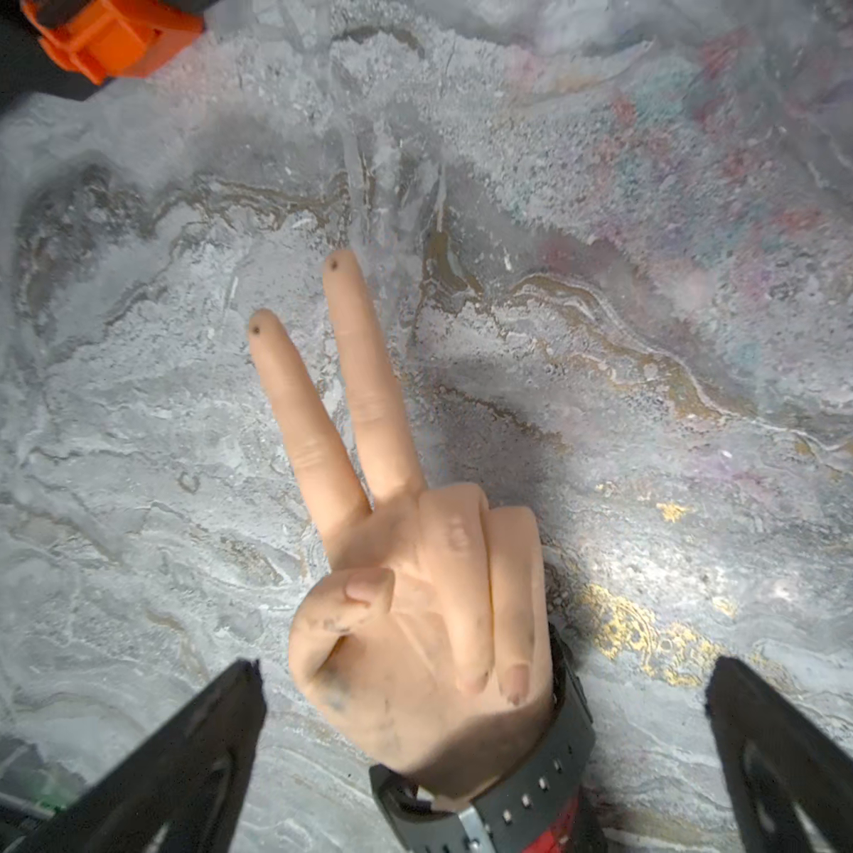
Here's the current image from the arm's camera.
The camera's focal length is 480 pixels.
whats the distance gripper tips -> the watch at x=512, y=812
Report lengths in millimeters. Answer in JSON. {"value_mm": 87}
